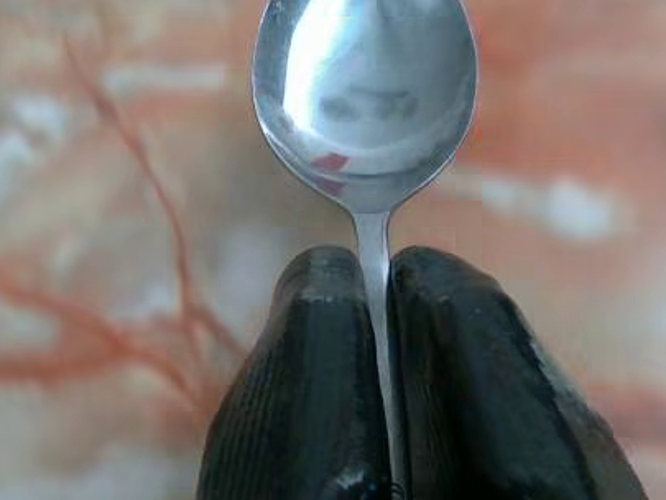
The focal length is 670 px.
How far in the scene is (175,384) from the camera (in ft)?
0.36

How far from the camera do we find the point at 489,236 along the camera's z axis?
0.12m

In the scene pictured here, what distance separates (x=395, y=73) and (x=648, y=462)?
7.5 cm

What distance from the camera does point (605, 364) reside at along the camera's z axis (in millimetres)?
106

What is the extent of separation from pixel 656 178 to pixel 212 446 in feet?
0.33

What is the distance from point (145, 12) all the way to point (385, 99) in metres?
0.10

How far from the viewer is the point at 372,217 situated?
12.3cm

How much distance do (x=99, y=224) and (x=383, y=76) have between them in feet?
0.21

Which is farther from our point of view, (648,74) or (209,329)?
(648,74)

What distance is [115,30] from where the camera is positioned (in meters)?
0.19

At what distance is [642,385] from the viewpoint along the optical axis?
10.4 cm

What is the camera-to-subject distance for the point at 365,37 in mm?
123

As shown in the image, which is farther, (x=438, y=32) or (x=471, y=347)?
(x=438, y=32)

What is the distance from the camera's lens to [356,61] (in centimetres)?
12.3

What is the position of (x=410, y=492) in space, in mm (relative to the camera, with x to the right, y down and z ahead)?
(9, 29, 80)

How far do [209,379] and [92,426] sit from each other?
0.068 ft

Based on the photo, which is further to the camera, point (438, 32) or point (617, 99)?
point (617, 99)

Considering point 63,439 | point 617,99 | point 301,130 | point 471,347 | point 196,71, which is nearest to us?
point 471,347

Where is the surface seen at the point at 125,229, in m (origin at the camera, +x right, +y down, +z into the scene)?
(-0.043, -0.004, 0.135)

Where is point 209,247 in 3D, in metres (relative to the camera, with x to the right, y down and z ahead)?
(-0.024, 0.000, 0.128)

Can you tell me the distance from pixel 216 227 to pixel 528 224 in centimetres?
5.9

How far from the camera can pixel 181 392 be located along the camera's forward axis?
0.11m

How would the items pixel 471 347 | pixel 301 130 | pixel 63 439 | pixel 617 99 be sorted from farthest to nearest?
pixel 617 99 > pixel 301 130 > pixel 63 439 > pixel 471 347
